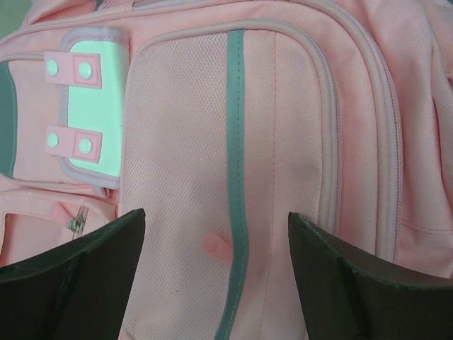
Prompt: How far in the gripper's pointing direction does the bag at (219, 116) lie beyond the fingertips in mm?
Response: 47 millimeters

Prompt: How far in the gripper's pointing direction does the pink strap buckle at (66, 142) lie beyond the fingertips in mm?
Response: 88 millimeters

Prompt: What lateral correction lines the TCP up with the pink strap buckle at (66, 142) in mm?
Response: left: 126 millimeters

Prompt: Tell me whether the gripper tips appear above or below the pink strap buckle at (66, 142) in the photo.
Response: below

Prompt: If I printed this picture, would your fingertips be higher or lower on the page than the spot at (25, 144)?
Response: lower

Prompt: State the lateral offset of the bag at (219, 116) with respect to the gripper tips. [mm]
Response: right: 2 millimeters

